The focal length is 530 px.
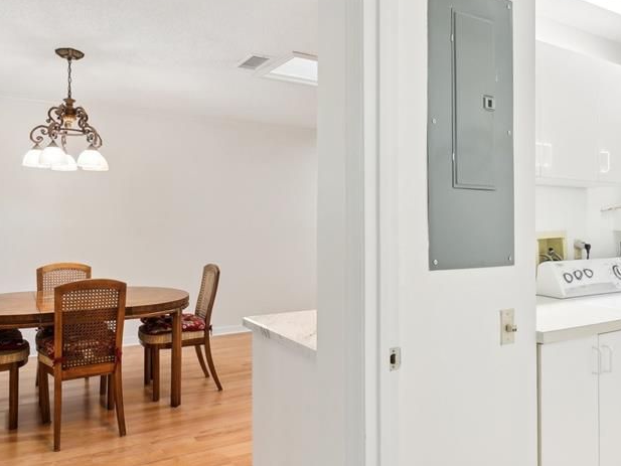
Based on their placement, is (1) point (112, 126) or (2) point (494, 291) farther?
(1) point (112, 126)

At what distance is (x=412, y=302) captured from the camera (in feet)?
4.75

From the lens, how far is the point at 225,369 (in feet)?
14.5

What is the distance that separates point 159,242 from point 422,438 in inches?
172

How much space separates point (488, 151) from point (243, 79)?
9.61 ft

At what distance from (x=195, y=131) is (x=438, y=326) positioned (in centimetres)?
454

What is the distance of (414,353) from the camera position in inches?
57.2

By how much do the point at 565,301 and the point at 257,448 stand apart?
1526 millimetres

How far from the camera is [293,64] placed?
3971 mm

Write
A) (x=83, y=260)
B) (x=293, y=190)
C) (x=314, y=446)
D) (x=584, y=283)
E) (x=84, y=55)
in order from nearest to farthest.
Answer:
1. (x=314, y=446)
2. (x=584, y=283)
3. (x=84, y=55)
4. (x=83, y=260)
5. (x=293, y=190)

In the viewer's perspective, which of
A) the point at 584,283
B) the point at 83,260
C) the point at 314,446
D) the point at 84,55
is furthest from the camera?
the point at 83,260

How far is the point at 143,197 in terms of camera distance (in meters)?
5.29

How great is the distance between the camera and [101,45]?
131 inches

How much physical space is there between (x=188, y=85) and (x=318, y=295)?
334 cm

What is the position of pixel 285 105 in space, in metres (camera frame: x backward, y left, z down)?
(-5.06, 0.25, -1.24)

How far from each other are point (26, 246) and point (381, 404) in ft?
14.4

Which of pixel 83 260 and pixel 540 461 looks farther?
pixel 83 260

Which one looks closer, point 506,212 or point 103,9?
point 506,212

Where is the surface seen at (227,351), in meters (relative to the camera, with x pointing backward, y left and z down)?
(-5.02, 0.79, 1.12)

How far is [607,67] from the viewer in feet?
8.52

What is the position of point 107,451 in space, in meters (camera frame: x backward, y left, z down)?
(-2.84, 1.09, 1.17)

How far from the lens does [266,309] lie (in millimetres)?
6129

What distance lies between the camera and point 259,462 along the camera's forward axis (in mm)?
1923
